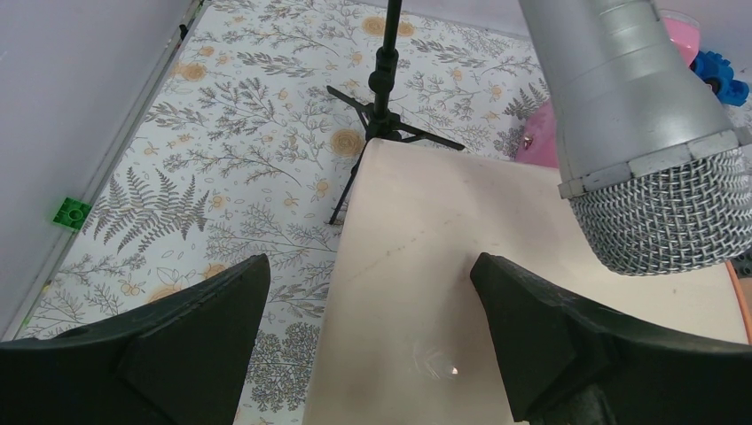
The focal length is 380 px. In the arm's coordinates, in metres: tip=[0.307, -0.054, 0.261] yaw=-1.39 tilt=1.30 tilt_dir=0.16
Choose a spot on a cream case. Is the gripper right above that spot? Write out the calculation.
Cream case: at (426, 266)
Spot straight below the gripper: (371, 265)
Error right in the picture ≈ 0.023 m
Error up in the picture ≈ 0.001 m
Picture right, in the arm's axes = (cos(yaw), sin(yaw)) = (cos(-1.39), sin(-1.39)) = (0.180, -0.984)
Picture up, in the arm's axes = (-sin(yaw), cos(yaw)) = (0.984, 0.180)
Move = error right × picture right + error up × picture up = 0.023 × (0.180, -0.984) + 0.001 × (0.984, 0.180) = (0.005, -0.022) m
Target = tip + move = (0.307, -0.054) + (0.005, -0.022) = (0.312, -0.076) m
Length of the move = √(0.005² + (-0.022)²) = 0.023 m
Lined up (within 0.02 m)? 0.023 ≥ 0.02, so no
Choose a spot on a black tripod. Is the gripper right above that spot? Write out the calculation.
Black tripod: at (383, 96)
Spot straight below the gripper: (371, 265)
Error right in the picture ≈ 0.019 m
Error up in the picture ≈ 0.207 m
Picture right, in the arm's axes = (cos(yaw), sin(yaw)) = (cos(-1.39), sin(-1.39)) = (0.180, -0.984)
Picture up, in the arm's axes = (-sin(yaw), cos(yaw)) = (0.984, 0.180)
Move = error right × picture right + error up × picture up = 0.019 × (0.180, -0.984) + 0.207 × (0.984, 0.180) = (0.207, 0.019) m
Target = tip + move = (0.307, -0.054) + (0.207, 0.019) = (0.514, -0.035) m
Length of the move = √(0.207² + 0.019²) = 0.208 m
Lined up (within 0.02 m)? 0.208 ≥ 0.02, so no
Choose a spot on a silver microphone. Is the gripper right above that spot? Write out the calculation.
Silver microphone: at (638, 116)
Spot straight below the gripper: (371, 265)
Error right in the picture ≈ 0.067 m
Error up in the picture ≈ 0.023 m
Picture right, in the arm's axes = (cos(yaw), sin(yaw)) = (cos(-1.39), sin(-1.39)) = (0.180, -0.984)
Picture up, in the arm's axes = (-sin(yaw), cos(yaw)) = (0.984, 0.180)
Move = error right × picture right + error up × picture up = 0.067 × (0.180, -0.984) + 0.023 × (0.984, 0.180) = (0.035, -0.062) m
Target = tip + move = (0.307, -0.054) + (0.035, -0.062) = (0.342, -0.116) m
Length of the move = √(0.035² + (-0.062)²) = 0.071 m
Lined up (within 0.02 m)? 0.071 ≥ 0.02, so no
